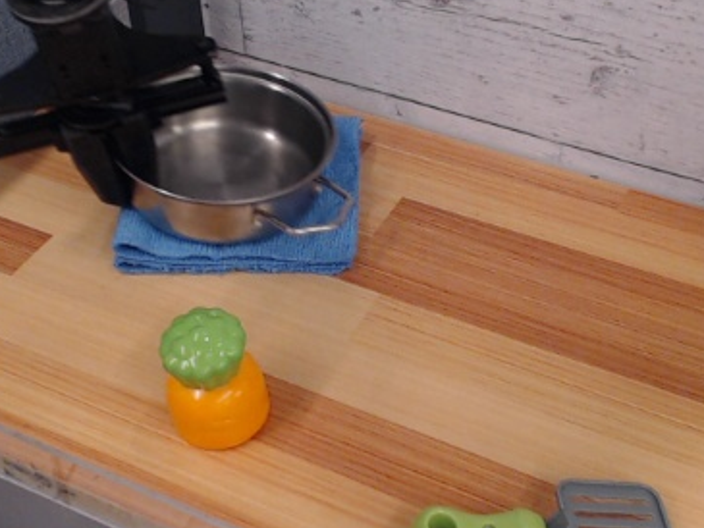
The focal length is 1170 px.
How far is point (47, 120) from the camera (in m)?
0.483
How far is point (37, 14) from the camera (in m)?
0.425
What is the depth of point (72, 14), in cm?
42.3
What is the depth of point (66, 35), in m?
0.440
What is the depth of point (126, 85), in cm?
46.7
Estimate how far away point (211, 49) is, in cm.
47.3
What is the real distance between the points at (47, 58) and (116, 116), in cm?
4.7
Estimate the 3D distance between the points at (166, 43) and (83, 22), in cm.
5.4
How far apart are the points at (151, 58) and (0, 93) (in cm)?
6.1
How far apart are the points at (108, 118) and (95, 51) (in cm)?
4.2
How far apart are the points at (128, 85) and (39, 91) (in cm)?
3.5
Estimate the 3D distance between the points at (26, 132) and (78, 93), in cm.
3.3
